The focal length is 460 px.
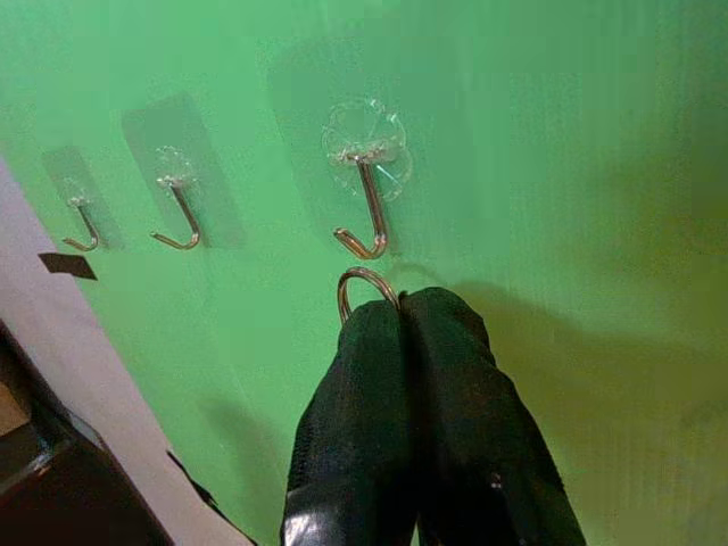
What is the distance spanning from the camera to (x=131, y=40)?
14.3 cm

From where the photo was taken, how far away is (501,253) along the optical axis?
0.099 meters

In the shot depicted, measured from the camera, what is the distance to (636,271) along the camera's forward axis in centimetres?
8.3

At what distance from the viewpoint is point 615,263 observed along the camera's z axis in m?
0.085

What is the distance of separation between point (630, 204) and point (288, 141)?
0.270ft

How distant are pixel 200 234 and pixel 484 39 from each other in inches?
5.03

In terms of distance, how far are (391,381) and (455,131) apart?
0.052 m

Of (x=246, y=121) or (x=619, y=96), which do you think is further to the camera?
(x=246, y=121)

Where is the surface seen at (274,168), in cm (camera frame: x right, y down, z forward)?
(-2.5, -2.8, 13.0)

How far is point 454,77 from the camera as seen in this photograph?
8.7 centimetres

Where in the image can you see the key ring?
(362,286)

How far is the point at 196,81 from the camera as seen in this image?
133 mm

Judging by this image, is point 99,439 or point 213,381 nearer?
point 213,381

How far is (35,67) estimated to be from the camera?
19.2cm

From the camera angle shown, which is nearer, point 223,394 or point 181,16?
point 181,16

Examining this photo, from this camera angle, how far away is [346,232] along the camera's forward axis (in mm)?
119

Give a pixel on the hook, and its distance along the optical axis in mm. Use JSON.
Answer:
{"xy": [373, 212], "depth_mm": 111}

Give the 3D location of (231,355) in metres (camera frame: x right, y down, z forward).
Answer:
(-0.061, 0.041, 0.211)

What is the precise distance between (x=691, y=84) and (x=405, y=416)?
63 mm
